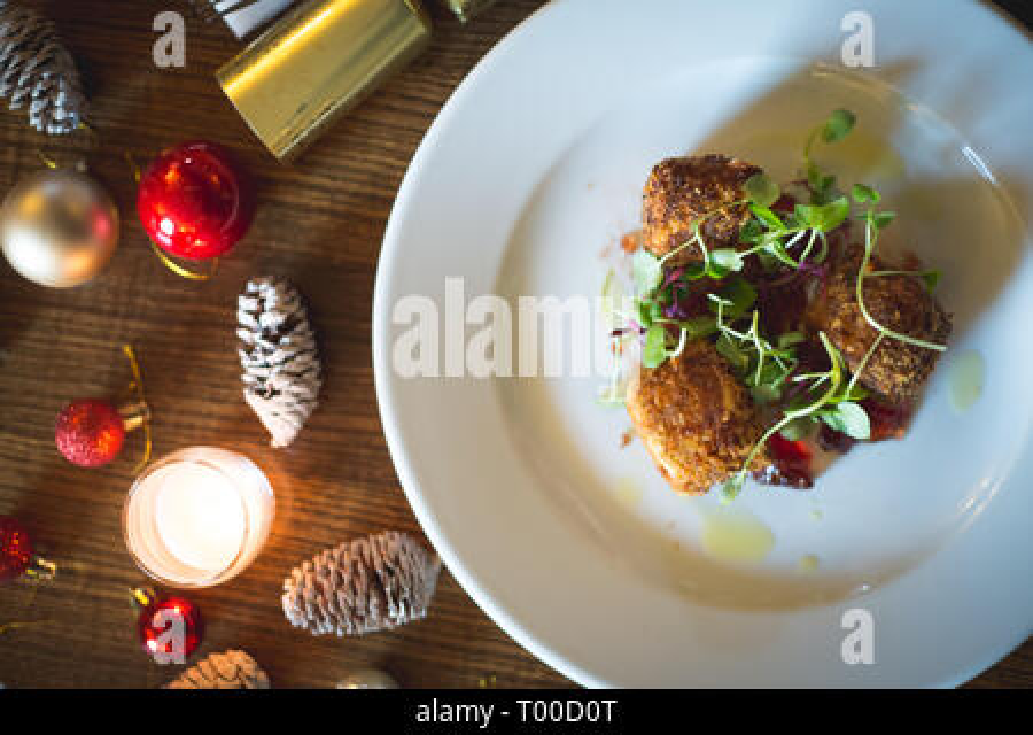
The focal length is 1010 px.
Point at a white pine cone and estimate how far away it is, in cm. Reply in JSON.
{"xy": [278, 357], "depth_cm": 38.2}
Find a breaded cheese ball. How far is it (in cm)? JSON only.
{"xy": [694, 419], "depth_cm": 36.5}
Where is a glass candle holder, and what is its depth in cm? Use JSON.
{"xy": [198, 517], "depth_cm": 39.0}
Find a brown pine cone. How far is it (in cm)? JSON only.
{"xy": [361, 586], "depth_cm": 38.3}
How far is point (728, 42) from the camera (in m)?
0.379
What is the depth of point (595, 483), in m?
0.402
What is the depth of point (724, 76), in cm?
38.7
